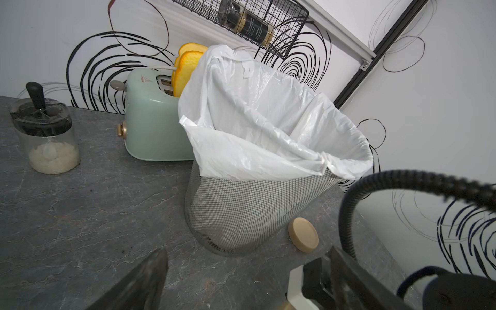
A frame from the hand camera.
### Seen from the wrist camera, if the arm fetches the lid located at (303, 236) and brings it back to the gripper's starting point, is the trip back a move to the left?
yes

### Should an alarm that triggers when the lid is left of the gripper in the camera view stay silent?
yes

